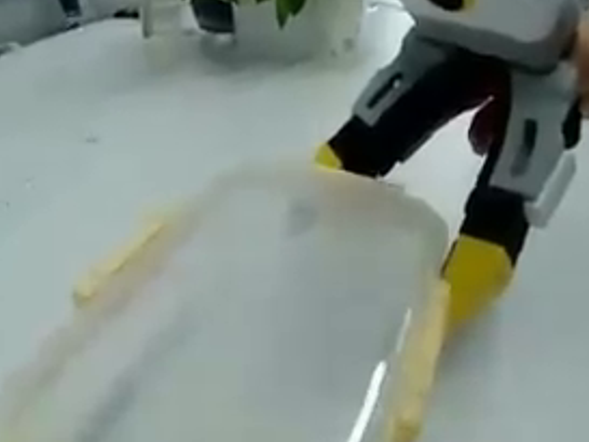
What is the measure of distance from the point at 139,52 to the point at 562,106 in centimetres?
71.3

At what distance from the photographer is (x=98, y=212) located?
30.8 centimetres

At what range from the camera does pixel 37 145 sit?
0.406 m

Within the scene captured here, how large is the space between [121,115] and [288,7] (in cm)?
26.6

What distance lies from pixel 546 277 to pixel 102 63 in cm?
68.6

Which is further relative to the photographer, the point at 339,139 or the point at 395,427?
the point at 339,139

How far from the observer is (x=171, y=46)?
747mm

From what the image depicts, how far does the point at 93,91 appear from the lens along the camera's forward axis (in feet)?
1.781

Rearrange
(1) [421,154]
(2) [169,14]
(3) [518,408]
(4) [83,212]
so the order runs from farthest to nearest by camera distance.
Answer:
1. (2) [169,14]
2. (1) [421,154]
3. (4) [83,212]
4. (3) [518,408]

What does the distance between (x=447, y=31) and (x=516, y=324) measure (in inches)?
6.55

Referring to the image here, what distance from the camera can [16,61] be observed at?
0.753 meters

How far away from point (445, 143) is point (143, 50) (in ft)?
1.787

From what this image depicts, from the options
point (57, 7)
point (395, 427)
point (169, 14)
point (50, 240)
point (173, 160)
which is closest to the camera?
point (395, 427)

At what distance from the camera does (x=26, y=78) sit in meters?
0.627

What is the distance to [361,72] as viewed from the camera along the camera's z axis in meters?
0.637

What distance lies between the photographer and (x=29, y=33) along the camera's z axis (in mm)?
1784

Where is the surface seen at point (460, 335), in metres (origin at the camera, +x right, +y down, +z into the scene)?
(0.095, 0.060, 0.237)

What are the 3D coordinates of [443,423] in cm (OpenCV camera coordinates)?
(7.3, 9.0, 19.0)

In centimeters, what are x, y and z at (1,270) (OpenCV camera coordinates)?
(-18.9, 2.9, 25.1)

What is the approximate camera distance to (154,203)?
1.050 ft

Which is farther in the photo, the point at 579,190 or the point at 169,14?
the point at 169,14

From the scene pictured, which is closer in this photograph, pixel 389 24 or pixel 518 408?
pixel 518 408
